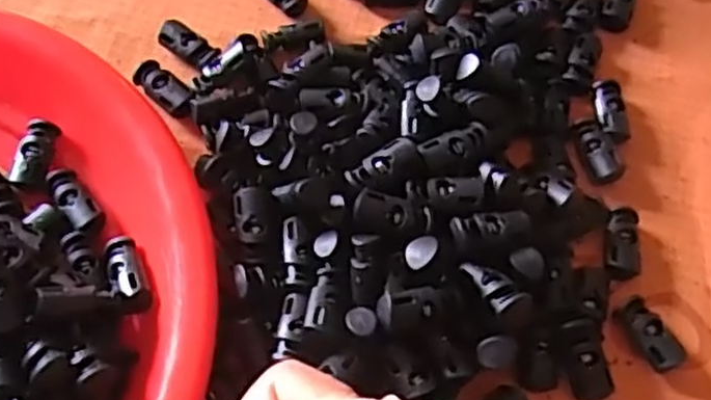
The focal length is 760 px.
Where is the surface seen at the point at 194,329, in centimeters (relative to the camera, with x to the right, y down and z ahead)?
(-5.2, 4.2, 24.4)

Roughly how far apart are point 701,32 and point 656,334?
6.14 inches

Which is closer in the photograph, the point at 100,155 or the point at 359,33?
the point at 100,155

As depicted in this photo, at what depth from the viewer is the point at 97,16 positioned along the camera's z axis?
33.0 cm

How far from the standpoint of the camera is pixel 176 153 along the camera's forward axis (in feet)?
0.895

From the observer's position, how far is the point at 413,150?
10.91 inches

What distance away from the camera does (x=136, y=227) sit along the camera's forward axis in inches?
10.81

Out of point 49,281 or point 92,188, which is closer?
point 49,281

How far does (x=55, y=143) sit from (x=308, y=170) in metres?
0.100

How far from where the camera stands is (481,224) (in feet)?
0.873

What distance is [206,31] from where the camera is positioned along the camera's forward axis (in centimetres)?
33.1

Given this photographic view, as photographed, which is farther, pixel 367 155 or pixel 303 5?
pixel 303 5

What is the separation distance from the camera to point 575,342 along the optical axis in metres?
0.267

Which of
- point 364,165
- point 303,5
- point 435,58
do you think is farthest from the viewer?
point 303,5

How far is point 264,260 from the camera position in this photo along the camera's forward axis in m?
0.267

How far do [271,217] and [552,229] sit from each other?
0.339 ft

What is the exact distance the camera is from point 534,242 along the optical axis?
270 mm

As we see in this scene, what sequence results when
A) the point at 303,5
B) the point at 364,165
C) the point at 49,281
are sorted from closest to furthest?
the point at 49,281, the point at 364,165, the point at 303,5

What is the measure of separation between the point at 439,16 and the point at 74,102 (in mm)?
159

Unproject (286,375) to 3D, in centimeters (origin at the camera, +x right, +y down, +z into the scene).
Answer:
(-1.7, 4.4, 19.2)

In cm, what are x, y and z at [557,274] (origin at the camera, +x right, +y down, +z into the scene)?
(7.4, 2.7, 28.2)

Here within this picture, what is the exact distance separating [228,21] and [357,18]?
58mm

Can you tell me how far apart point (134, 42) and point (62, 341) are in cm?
14.3
